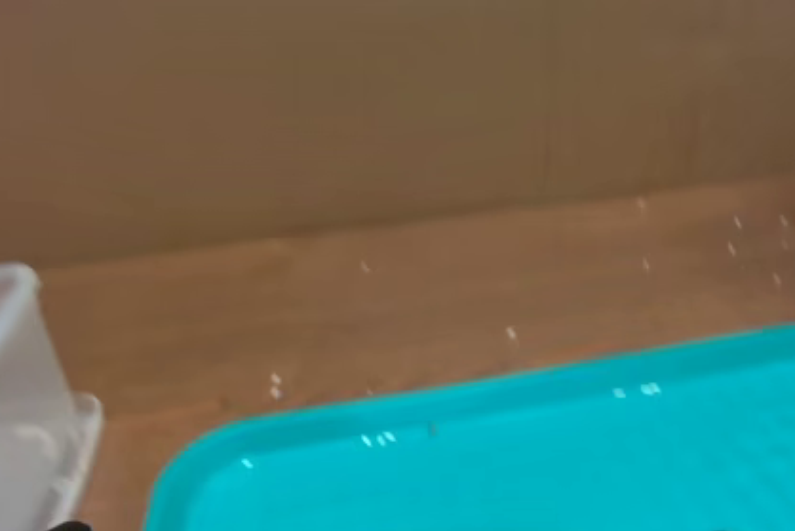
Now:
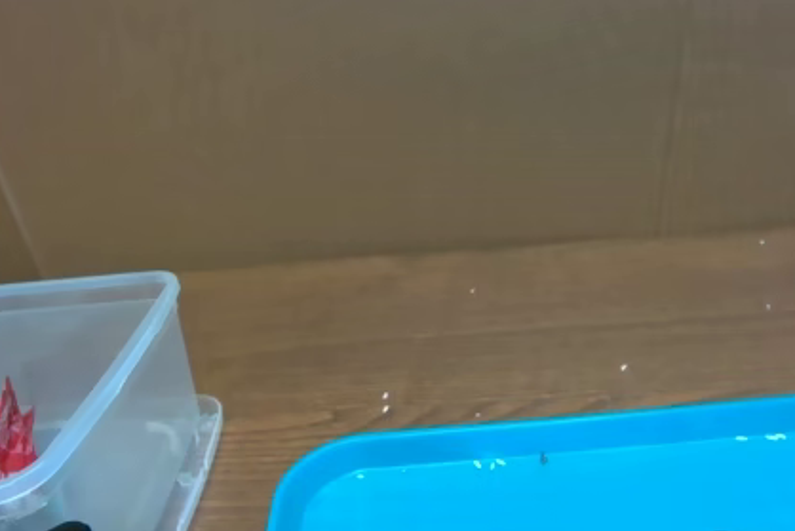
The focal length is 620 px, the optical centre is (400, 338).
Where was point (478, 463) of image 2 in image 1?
[367, 440]
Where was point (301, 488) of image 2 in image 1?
[186, 482]
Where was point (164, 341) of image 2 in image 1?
[18, 339]
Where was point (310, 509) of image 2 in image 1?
[197, 502]
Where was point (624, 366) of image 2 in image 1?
[513, 331]
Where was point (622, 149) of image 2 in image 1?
[506, 118]
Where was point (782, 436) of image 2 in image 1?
[658, 390]
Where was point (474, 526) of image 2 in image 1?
[365, 503]
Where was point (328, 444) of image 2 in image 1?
[213, 434]
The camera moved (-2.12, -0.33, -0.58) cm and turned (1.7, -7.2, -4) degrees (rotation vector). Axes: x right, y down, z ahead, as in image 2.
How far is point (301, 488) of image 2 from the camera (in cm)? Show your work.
Same point in image 1: (186, 482)
Lens distortion: small
With the camera's turn undone = (186, 482) rotated by (-1.7, 7.2, 4) degrees = (259, 484)
Shift in x = 259 - 301 = -42 px
Pixels from centre = 259 - 400 = -141 px
Depth = (focal length * move right - pixels from centre * move ahead) / shift = (620 * (-2.12) - (-141) * (-0.58)) / (-42) = (-1314.4 - 81.78) / (-42) = -1396.18 / (-42) = 33.2 cm
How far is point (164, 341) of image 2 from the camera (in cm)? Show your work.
Same point in image 1: (18, 339)
Lens distortion: small
With the camera's turn undone = (18, 339) rotated by (-1.7, 7.2, 4) degrees = (118, 334)
Shift in x = 118 - 164 = -46 px
Pixels from centre = 118 - 400 = -282 px
Depth = (focal length * move right - pixels from centre * move ahead) / shift = (620 * (-2.12) - (-282) * (-0.58)) / (-46) = (-1314.4 - 163.56) / (-46) = -1477.96 / (-46) = 32.1 cm
